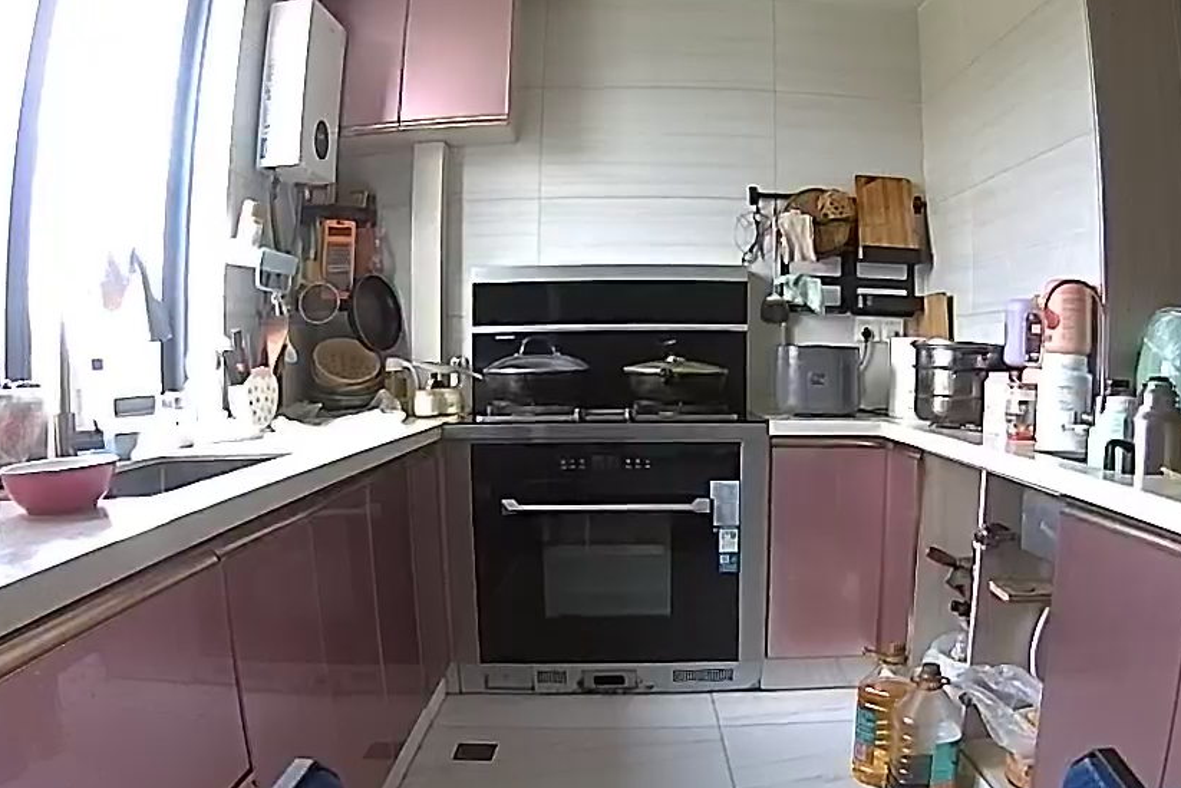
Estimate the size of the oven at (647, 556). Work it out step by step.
Actual span ≈ 82.5 cm
Edge pixels: (471, 556), (765, 556)
Span in pixels = 765 - 471 = 294 px
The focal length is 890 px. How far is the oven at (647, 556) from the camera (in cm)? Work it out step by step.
Depth = focal length × actual span / span in pixels = 890 × 82.5 / 294 = 249.7 cm
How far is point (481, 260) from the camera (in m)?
2.815
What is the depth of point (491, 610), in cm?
245.3
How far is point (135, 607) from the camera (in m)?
0.784
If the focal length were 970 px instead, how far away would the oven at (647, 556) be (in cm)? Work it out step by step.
Depth = focal length × actual span / span in pixels = 970 × 82.5 / 294 = 272.2 cm
